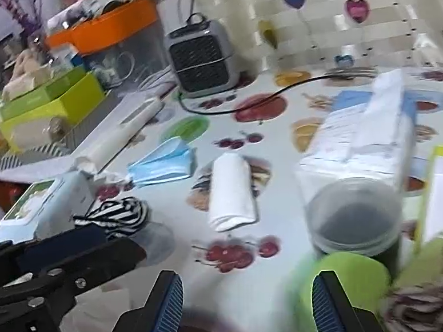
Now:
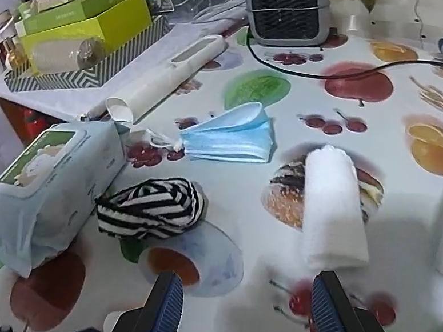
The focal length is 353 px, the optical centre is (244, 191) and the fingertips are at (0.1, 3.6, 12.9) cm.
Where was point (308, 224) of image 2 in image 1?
[212, 204]
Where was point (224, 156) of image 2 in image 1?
[159, 178]
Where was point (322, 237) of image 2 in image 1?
[221, 209]
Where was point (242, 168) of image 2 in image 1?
[173, 184]
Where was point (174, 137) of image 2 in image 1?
[124, 173]
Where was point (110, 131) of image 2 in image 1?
[79, 177]
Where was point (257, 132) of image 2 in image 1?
[181, 157]
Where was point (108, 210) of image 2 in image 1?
[82, 221]
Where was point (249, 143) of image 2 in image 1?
[175, 165]
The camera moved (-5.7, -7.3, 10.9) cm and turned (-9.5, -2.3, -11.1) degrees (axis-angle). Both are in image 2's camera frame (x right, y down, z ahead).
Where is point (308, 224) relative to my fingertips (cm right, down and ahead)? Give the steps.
Same point in image 1: (212, 204)
Lens distortion: small
Without the rotation = (212, 204) rotated by (9.5, 2.3, 11.1) degrees = (230, 141)
Parallax in y = 141 - 224 = -83 px
Pixels from centre = 141 - 191 = -50 px
Depth = (focal length * move down - pixels from centre * move ahead) / parallax = (353 * (-7.3) - (-50) * 10.9) / (-83) = (-2576.9 - (-545)) / (-83) = -2031.9 / (-83) = 24.5 cm
Right of the camera = (x - centre x) * depth / focal length = (308 - 244) * 24.5 / 353 = 4.4 cm
Down from the camera = (y - centre y) * depth / focal length = (224 - 191) * 24.5 / 353 = 2.3 cm
From the fingertips = (right, down, depth) - fingertips = (4.4, 2.3, 24.5) - (0.1, 3.6, 12.9) = (4.3, -1.3, 11.6) cm
Between the fingers? no
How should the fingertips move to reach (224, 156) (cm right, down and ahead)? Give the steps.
Same point in image 1: (159, 178)
Lens distortion: small
Without the rotation = (159, 178) rotated by (9.5, 2.3, 11.1) degrees = (182, 104)
Parallax in y = 104 - 156 = -52 px
Pixels from centre = 104 - 191 = -87 px
Depth = (focal length * move down - pixels from centre * move ahead) / parallax = (353 * (-7.3) - (-87) * 10.9) / (-52) = (-2576.9 - (-948.3)) / (-52) = -1628.6 / (-52) = 31.3 cm
Right of the camera = (x - centre x) * depth / focal length = (224 - 244) * 31.3 / 353 = -1.8 cm
Down from the camera = (y - centre y) * depth / focal length = (156 - 191) * 31.3 / 353 = -3.1 cm
From the fingertips = (right, down, depth) - fingertips = (-1.8, -3.1, 31.3) - (0.1, 3.6, 12.9) = (-1.9, -6.7, 18.4) cm
Between the fingers? no
